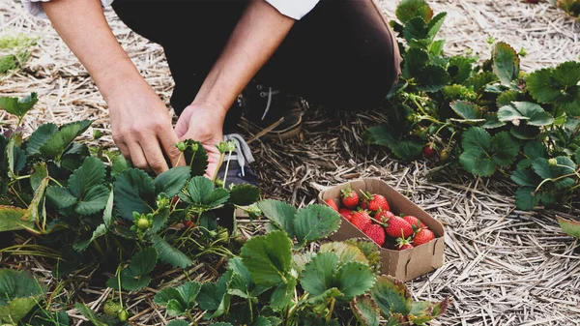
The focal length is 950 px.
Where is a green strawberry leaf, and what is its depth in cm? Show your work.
Position in the image: (525, 114)
Opposite edges: (498, 111), (553, 118)
Size in pixels = √((553 − 498)² + (118 − 111)²) = 55 px
Actual size ≈ 9.0 cm
Depth = focal length × actual size ÷ size in pixels = 950 × 9.0 ÷ 55 = 155.5 cm
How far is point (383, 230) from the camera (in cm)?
138.7
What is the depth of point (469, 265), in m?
1.401
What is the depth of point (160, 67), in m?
1.899
